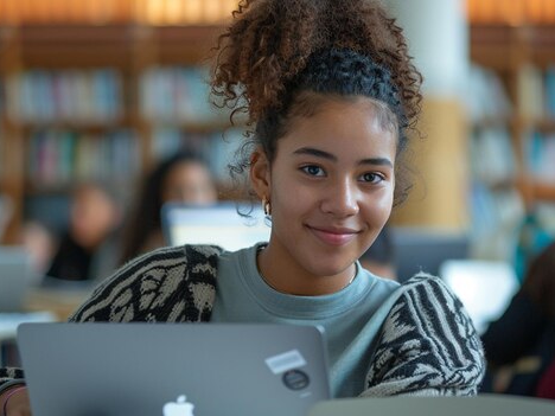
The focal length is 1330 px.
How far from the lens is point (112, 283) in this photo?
5.64 ft

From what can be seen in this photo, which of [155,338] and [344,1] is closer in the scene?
[155,338]

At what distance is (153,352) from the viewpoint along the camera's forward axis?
1.35 metres

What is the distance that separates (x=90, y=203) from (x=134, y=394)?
5.17 m

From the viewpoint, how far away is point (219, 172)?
7.15 meters

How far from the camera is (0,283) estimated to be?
480 centimetres

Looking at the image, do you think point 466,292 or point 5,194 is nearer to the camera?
point 466,292

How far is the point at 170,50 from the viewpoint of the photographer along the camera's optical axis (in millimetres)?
7177

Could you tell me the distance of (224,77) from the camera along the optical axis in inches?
67.7

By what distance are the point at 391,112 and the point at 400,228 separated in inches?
152

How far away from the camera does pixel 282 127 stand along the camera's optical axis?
1.63 m

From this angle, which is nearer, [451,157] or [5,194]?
[451,157]

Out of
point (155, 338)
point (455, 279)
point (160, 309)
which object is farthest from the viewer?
point (455, 279)

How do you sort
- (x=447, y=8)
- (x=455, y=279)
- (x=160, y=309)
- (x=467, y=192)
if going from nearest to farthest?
(x=160, y=309) < (x=455, y=279) < (x=447, y=8) < (x=467, y=192)

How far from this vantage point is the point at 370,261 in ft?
10.8

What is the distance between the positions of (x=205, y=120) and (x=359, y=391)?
5614mm

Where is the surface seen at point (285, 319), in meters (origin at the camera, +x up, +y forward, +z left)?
(-0.14, 1.65, -0.01)

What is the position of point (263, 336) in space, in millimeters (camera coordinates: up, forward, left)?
(-127, 1312, 13)

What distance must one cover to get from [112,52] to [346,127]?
5.79m

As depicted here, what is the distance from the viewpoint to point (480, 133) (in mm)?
7213

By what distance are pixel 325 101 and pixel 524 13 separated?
565cm

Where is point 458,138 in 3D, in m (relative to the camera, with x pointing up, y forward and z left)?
(0.29, 5.56, -0.76)

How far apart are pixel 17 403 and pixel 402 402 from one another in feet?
1.92
